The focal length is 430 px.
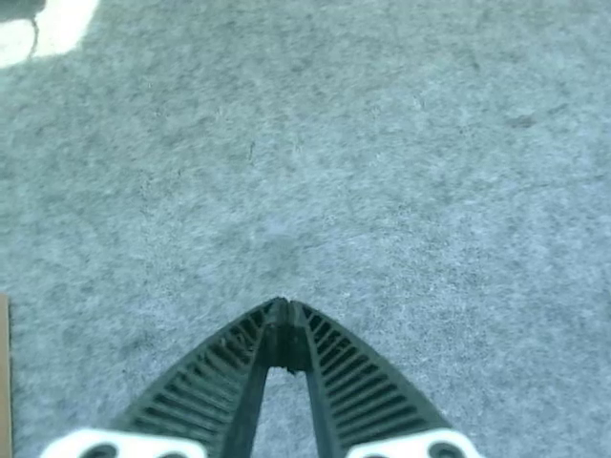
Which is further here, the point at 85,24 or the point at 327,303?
the point at 85,24

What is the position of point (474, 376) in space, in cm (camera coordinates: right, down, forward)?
(6.6, 6.1, 18.0)

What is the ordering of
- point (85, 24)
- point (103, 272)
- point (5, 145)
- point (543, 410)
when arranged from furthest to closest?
point (85, 24), point (5, 145), point (103, 272), point (543, 410)

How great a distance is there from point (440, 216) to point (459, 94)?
0.069 metres

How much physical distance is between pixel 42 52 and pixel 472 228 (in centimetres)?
25.6

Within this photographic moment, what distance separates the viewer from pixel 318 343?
0.108 meters

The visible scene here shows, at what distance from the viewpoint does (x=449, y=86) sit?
0.745ft

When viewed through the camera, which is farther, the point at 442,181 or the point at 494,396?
the point at 442,181

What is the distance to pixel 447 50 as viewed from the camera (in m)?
0.235

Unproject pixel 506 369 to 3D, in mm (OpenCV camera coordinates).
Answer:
(79, 59, 181)

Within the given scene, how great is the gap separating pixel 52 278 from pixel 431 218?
0.592 ft

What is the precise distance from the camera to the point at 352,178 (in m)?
0.212

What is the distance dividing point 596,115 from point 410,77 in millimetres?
95

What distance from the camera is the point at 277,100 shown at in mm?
229

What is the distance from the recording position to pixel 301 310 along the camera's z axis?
12.3cm

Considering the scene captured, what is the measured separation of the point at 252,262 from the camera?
0.200m

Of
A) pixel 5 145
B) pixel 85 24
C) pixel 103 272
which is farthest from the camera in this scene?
pixel 85 24

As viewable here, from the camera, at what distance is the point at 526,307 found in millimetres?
188

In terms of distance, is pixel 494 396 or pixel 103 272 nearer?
pixel 494 396

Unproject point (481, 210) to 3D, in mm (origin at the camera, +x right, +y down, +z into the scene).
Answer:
(78, -9, 204)

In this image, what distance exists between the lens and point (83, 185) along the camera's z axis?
21.8 centimetres

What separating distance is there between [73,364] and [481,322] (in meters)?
0.179

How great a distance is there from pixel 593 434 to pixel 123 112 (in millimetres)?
265
